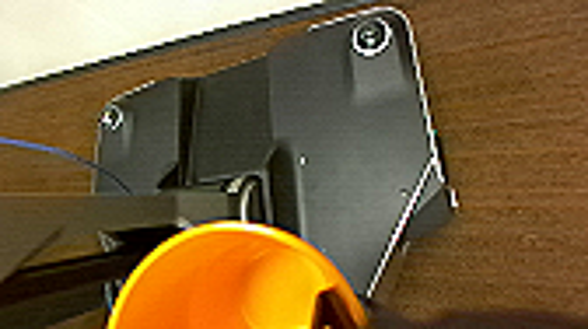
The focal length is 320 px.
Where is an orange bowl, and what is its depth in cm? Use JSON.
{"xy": [236, 281], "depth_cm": 17.0}
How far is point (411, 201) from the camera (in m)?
0.40
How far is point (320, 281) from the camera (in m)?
0.15
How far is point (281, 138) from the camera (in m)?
0.49
